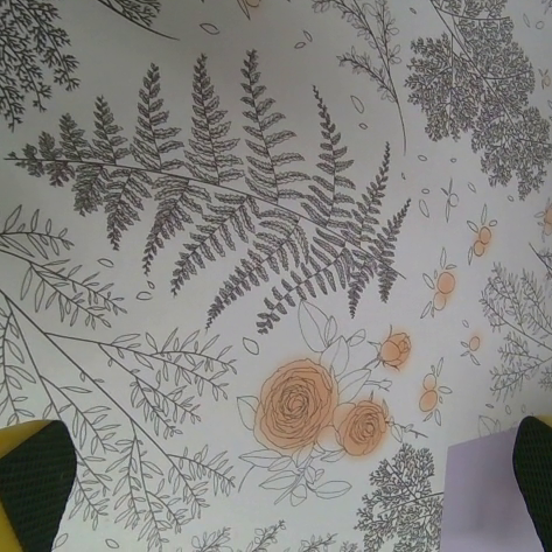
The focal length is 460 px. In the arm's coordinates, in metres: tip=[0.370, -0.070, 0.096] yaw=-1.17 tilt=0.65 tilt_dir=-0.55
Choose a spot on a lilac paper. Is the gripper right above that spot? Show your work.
Lilac paper: pixel (486, 517)
Where the gripper would land: (172, 352)
Offset right in the picture ≈ 0.185 m
Offset up in the picture ≈ -0.132 m
Picture right, in the arm's axes = (cos(yaw), sin(yaw)) = (cos(-1.17), sin(-1.17)) = (0.390, -0.921)
Picture up, in the arm's axes = (-sin(yaw), cos(yaw)) = (0.921, 0.390)
Move = offset right * picture right + offset up * picture up = 0.185 * (0.390, -0.921) + (-0.132) * (0.921, 0.390) = (-0.049, -0.222) m
New position = tip + move = (0.370, -0.070) + (-0.049, -0.222) = (0.321, -0.292) m
Length of the move = sqrt((-0.049)^2 + (-0.222)^2) = 0.227 m
Lined up (within 0.02 m)? 0.227 >= 0.02, so no
